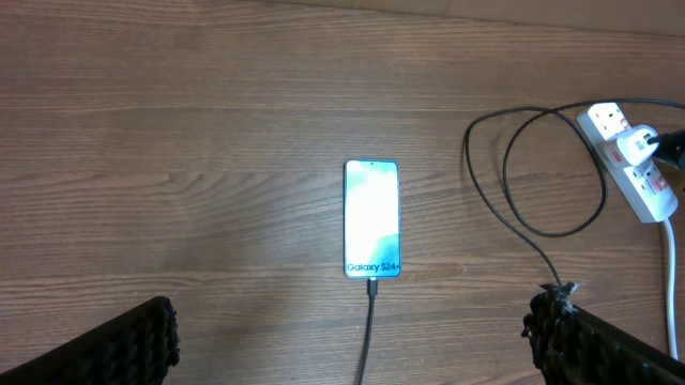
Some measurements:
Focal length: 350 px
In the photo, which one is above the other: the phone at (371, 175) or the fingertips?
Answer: the phone at (371, 175)
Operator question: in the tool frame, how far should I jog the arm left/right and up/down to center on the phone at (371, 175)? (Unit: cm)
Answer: 3.9 right, 11.7 down
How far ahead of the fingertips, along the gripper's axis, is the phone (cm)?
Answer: 37.0
